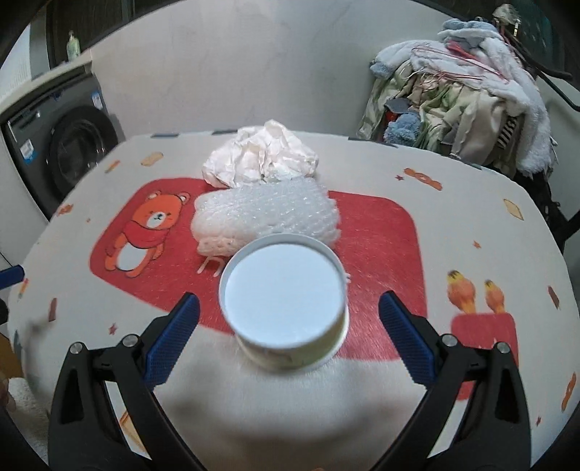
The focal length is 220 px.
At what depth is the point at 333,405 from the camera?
0.112 metres

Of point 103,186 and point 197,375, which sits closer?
point 197,375

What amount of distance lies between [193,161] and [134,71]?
3.131 ft

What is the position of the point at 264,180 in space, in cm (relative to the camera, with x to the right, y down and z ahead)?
(-2.8, -5.8, 24.1)

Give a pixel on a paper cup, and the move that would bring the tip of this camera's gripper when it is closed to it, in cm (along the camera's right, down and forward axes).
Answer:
[286,308], offset (-0.3, 0.1, -2.2)

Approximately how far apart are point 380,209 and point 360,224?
35mm

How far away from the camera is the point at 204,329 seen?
152 millimetres

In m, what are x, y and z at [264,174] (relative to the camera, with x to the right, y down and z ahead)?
(-0.028, -0.065, 0.243)

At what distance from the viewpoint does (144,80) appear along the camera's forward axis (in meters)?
0.711

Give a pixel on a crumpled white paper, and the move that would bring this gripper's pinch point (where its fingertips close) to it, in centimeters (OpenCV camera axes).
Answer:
[261,156], offset (-3.5, -12.6, 12.0)

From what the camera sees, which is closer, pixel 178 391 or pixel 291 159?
pixel 178 391

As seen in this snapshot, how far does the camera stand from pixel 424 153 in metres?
0.322

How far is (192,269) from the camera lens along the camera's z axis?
190 millimetres

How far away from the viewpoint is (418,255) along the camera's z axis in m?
0.188

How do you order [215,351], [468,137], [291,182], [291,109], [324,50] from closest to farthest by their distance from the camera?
1. [215,351]
2. [291,182]
3. [468,137]
4. [324,50]
5. [291,109]

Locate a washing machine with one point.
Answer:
(62, 145)

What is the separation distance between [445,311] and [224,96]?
1082 millimetres

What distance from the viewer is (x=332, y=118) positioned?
960 mm

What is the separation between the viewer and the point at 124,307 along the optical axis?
0.527ft

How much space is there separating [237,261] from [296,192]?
8.0cm
